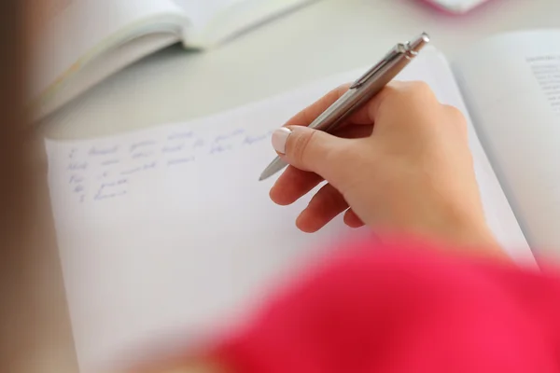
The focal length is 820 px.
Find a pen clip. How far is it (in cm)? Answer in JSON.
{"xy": [381, 64], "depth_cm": 45.8}
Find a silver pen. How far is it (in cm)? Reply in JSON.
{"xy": [361, 90], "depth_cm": 47.0}
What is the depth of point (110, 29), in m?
0.569
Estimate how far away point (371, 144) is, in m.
0.449
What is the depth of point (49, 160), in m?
0.541
